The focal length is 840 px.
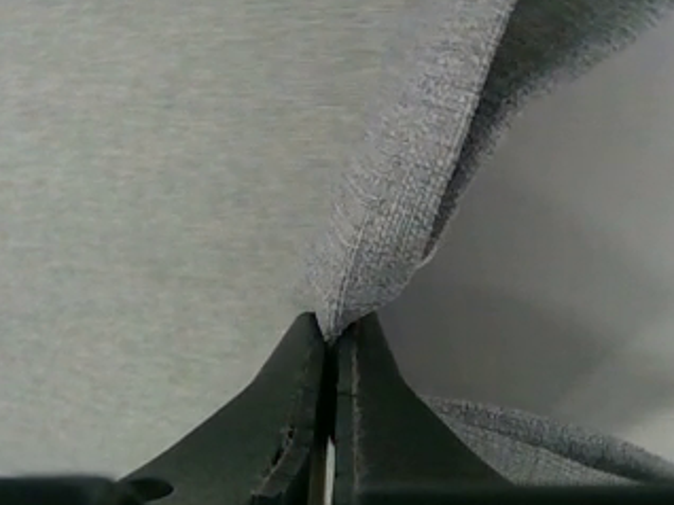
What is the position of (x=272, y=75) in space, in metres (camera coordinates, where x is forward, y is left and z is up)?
(0.256, 0.020, 0.054)

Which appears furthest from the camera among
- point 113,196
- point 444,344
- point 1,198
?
point 1,198

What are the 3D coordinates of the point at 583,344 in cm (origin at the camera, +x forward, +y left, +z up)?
(25.5, -7.6, -2.8)

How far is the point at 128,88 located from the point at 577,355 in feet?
0.555

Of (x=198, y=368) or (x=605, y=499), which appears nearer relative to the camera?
(x=605, y=499)

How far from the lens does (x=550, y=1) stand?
0.632ft

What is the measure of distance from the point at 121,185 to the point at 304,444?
0.732ft

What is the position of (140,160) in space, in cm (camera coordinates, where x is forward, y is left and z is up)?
(28.8, 6.7, 3.2)

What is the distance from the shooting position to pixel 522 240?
0.250 metres

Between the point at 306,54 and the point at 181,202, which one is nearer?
the point at 306,54

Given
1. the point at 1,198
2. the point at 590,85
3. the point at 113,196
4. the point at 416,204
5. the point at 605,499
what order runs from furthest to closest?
the point at 1,198 → the point at 113,196 → the point at 590,85 → the point at 416,204 → the point at 605,499

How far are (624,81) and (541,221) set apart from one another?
4.7 cm

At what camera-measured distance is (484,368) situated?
272 mm

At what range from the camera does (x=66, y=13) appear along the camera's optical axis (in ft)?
0.917

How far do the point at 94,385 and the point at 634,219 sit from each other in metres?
0.222

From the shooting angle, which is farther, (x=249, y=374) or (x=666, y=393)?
(x=249, y=374)

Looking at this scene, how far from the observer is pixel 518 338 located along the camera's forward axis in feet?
0.864

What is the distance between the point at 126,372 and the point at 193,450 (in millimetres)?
257

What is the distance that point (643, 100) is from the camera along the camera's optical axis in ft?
0.725

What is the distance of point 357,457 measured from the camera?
8.3cm

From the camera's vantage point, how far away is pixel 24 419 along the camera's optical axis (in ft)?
1.217

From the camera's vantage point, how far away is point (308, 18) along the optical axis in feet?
0.803
